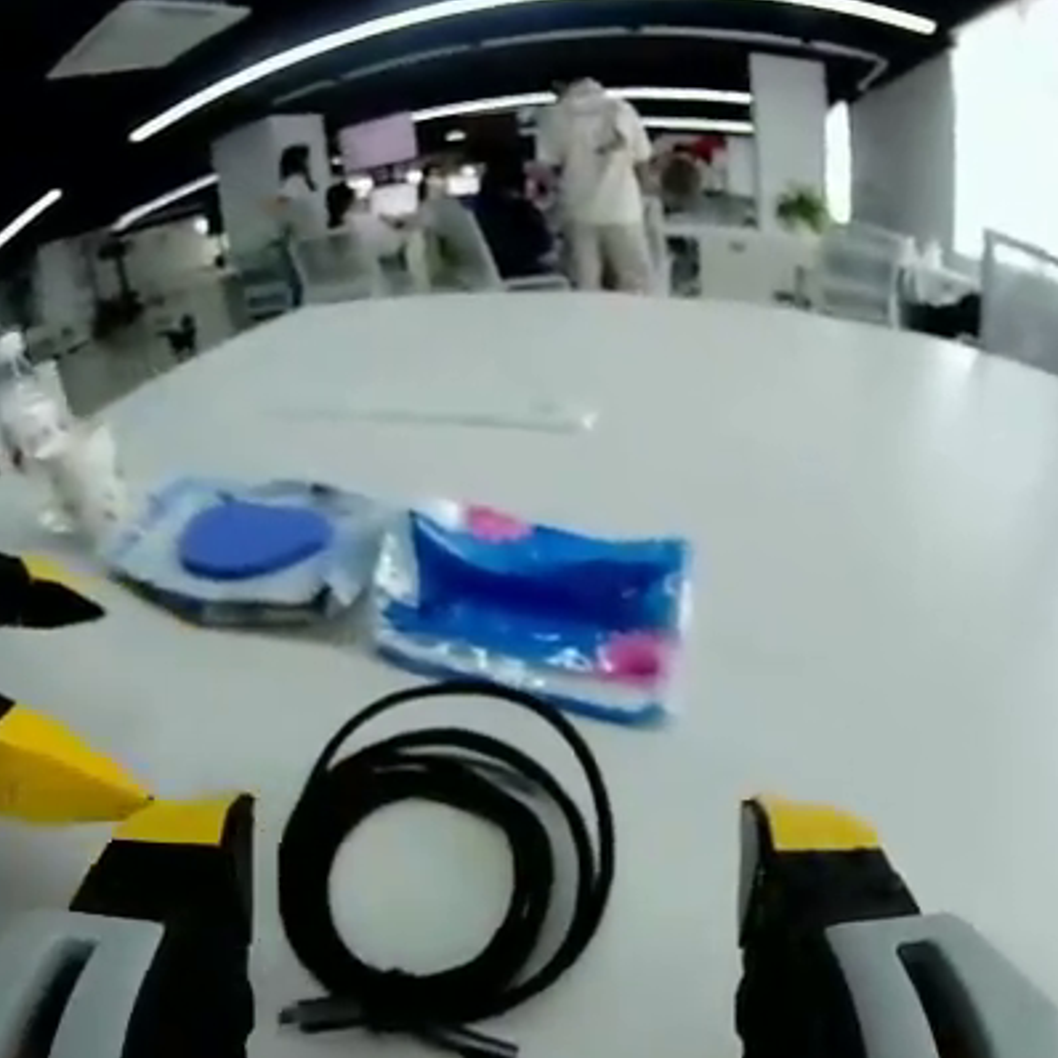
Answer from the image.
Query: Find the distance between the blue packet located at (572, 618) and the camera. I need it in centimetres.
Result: Estimated at 24.0 centimetres.
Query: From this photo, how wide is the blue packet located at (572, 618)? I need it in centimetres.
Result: I'd put it at 13.4 centimetres.
